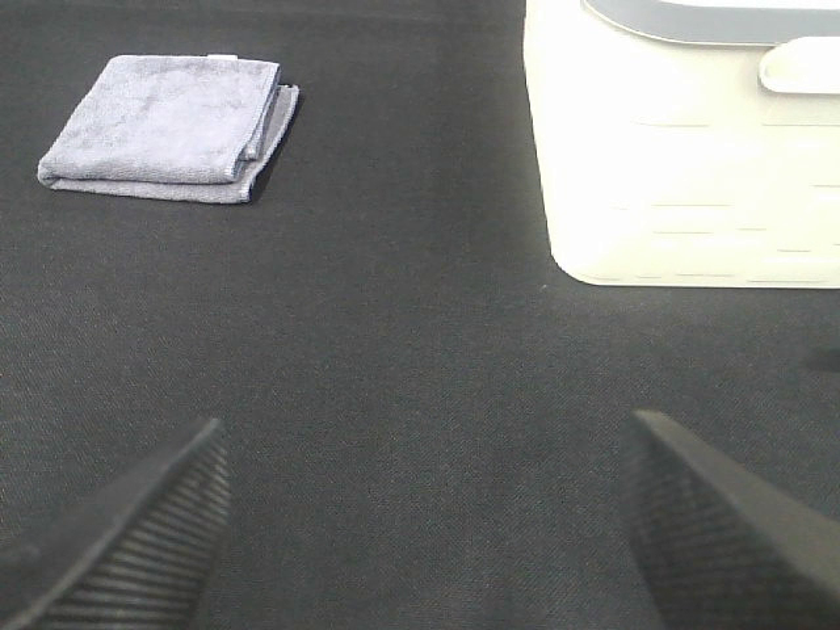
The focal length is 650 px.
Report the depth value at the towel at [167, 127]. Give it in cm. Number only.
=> 50.1
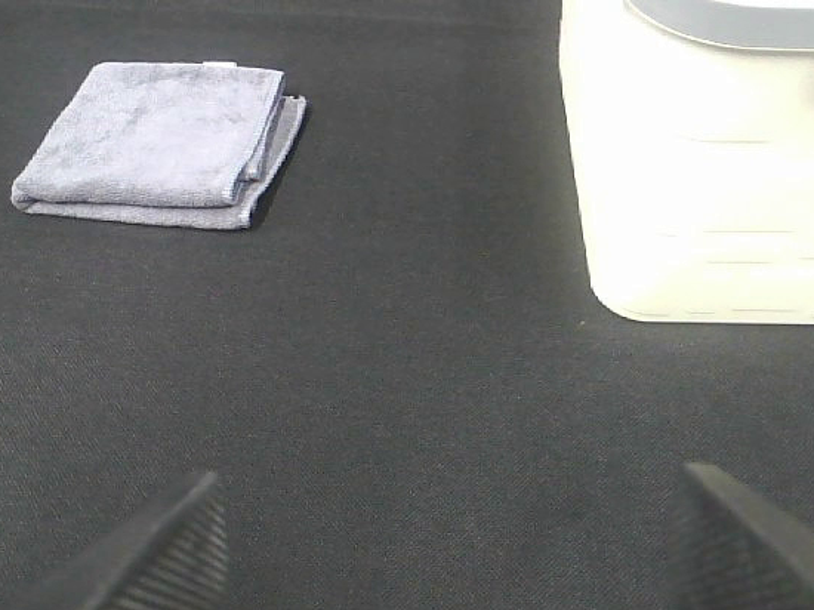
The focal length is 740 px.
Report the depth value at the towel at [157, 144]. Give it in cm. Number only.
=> 50.1
